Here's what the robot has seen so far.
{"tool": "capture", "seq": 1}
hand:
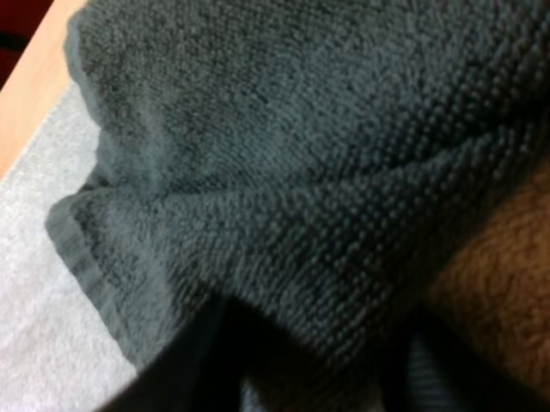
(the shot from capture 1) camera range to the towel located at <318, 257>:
0.100 meters
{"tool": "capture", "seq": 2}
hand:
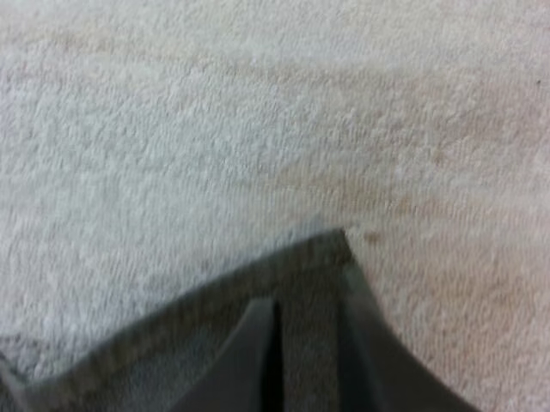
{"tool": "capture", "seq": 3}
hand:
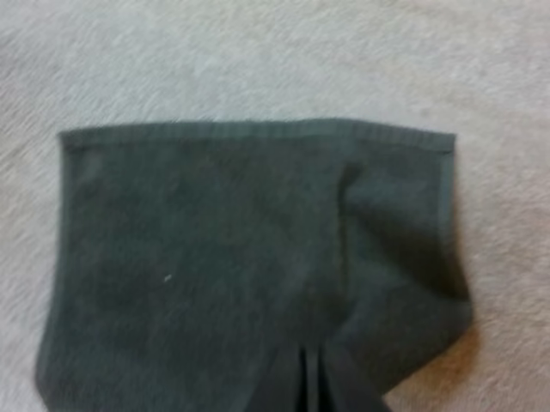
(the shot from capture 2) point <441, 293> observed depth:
0.222 meters
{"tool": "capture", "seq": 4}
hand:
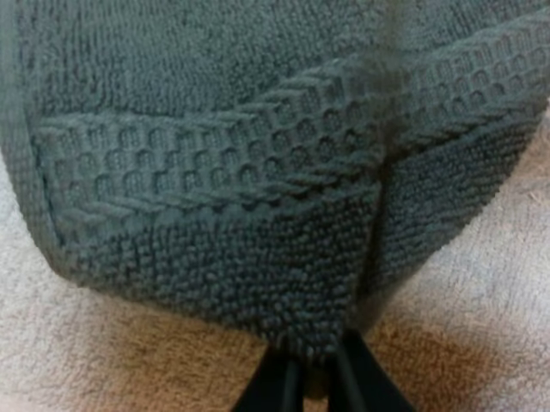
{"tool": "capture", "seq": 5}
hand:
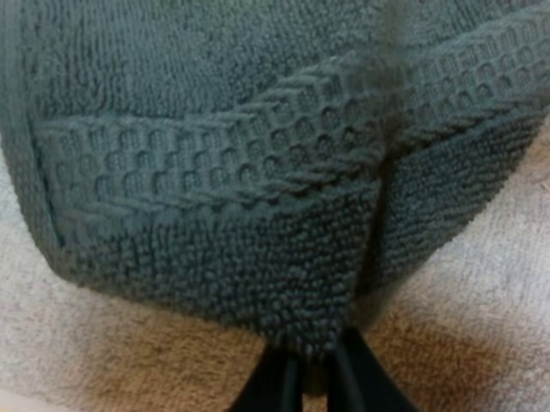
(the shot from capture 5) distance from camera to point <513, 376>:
0.148 meters
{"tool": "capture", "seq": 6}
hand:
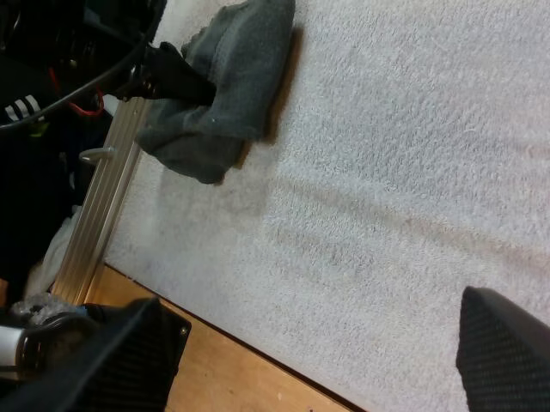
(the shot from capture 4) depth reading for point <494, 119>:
0.131 meters
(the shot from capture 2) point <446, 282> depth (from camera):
0.224 meters
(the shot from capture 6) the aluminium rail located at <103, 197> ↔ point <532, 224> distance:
0.561 meters
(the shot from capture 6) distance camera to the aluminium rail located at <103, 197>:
0.706 meters
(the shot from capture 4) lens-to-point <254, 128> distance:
0.117 meters
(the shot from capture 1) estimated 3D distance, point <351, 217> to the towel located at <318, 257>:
0.010 meters
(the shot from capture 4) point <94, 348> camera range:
0.153 meters
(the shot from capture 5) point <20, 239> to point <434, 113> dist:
0.123 meters
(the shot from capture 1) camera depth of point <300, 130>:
0.107 meters
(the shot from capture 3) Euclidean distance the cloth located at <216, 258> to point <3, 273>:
0.132 meters
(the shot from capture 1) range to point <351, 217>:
0.097 meters
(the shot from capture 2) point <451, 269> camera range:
0.225 meters
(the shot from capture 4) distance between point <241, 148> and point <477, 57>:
0.066 meters
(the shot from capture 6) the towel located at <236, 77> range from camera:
0.474 meters
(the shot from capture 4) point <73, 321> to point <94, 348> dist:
0.010 meters
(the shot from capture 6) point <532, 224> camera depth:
0.292 meters
